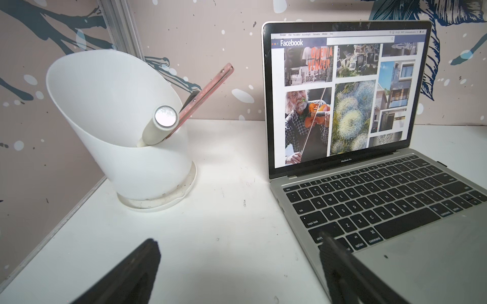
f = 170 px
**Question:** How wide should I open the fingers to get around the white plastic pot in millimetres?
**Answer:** About 118 millimeters

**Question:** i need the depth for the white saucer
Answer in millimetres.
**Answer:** About 238 millimeters

